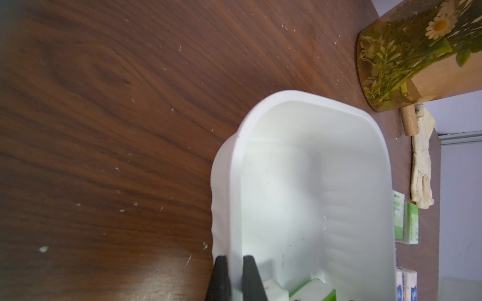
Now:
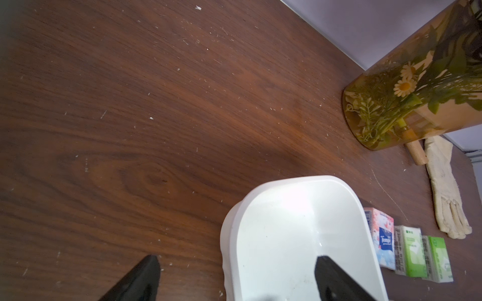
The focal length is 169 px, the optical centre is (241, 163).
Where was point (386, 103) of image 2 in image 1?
[407, 51]
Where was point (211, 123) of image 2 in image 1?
[203, 16]
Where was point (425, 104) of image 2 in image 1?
[454, 55]
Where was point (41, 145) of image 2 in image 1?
out of view
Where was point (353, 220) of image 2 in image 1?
[362, 172]
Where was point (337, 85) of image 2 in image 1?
[354, 26]
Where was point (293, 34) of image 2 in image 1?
out of view
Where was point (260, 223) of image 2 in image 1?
[258, 165]
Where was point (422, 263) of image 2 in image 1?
[401, 226]
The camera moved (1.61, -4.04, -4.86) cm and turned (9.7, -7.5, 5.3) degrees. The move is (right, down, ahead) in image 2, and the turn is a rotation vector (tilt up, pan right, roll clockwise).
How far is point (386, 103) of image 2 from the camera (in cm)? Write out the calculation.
In image 1: (407, 51)
Lens distortion: small, but non-square pixels can throw off triangulation
Estimated depth ~ 27.9 cm
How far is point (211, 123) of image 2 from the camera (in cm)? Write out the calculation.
In image 1: (203, 16)
Lens distortion: small, but non-square pixels can throw off triangulation
Estimated depth ~ 21.2 cm
